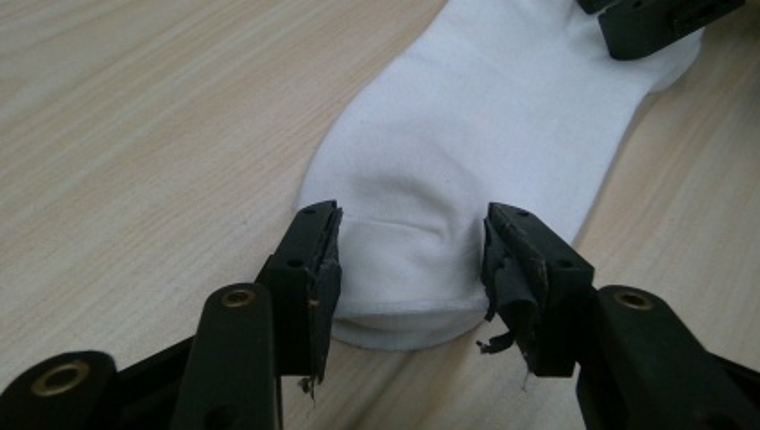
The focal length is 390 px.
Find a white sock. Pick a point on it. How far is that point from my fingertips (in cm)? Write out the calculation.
Where the fingertips would meet: pixel (413, 241), depth ≈ 11.4 cm
White sock: pixel (490, 119), depth ≈ 13.0 cm
Forward = object depth − fingertip depth = 13.0 − 11.4 = 1.6 cm
Right of the fingertips ≈ 2.7 cm
Down from the fingertips ≈ -4.0 cm
Total distance = √(forward² + right² + down²) = √(1.6² + 2.7² + (-4.0)²) = 5.1 cm
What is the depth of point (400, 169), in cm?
10.4
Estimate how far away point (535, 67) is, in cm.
14.9
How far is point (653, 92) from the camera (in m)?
0.154
